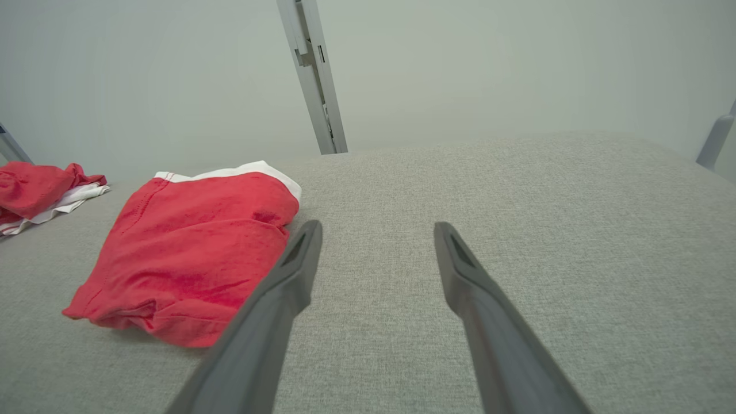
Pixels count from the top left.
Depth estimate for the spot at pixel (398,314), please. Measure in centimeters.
The spot at pixel (398,314) sits about 19.6 centimeters away.
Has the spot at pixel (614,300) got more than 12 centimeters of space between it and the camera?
Yes
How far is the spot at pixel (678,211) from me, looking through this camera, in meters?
Close to 0.234 meters.
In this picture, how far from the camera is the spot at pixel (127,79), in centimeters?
It's 70.6 centimeters away.
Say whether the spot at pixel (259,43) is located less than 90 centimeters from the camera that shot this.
Yes
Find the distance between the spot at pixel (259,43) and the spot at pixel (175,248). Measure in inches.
Straight line: 23.3 inches.
